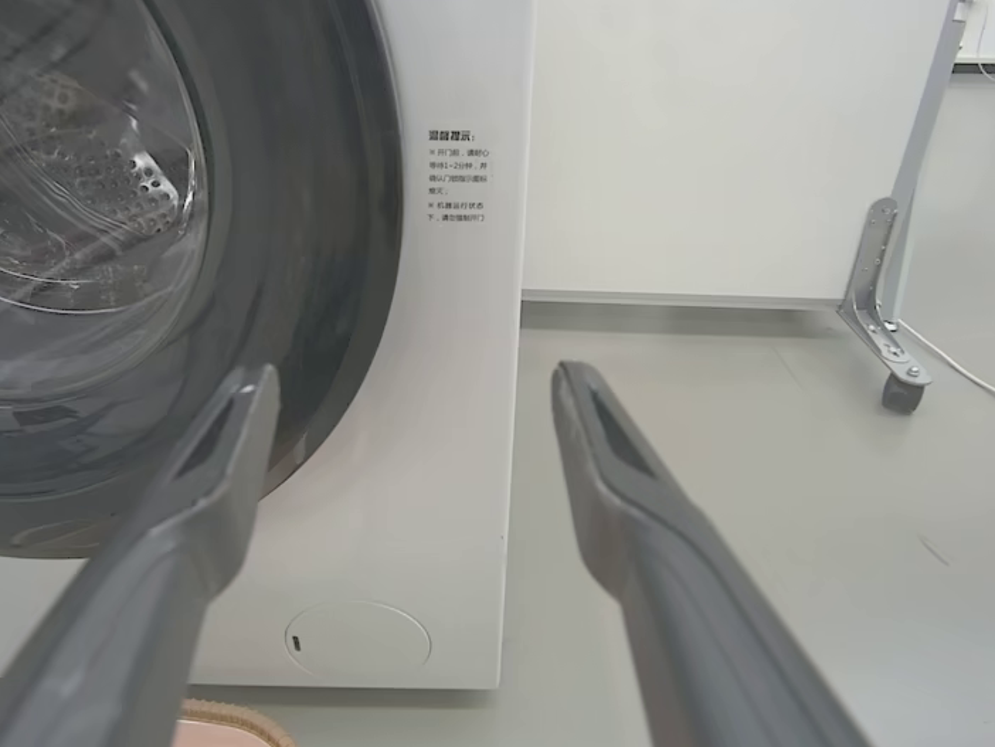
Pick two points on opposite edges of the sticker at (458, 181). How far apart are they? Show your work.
True span ≈ 4.7 cm
Edge pixels: (458, 129), (458, 224)
Apparent span = 224 − 129 = 95 px
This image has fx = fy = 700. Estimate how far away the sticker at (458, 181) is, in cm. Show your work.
Distance from the camera = focal length × true span / apparent span = 700 × 4.7 / 95 = 34.6 cm
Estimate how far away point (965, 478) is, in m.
0.811
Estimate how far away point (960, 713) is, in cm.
56.7
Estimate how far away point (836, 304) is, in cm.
104.2
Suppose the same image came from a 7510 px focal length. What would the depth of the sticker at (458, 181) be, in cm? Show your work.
Distance from the camera = focal length × true span / apparent span = 7510 × 4.7 / 95 = 371.5 cm
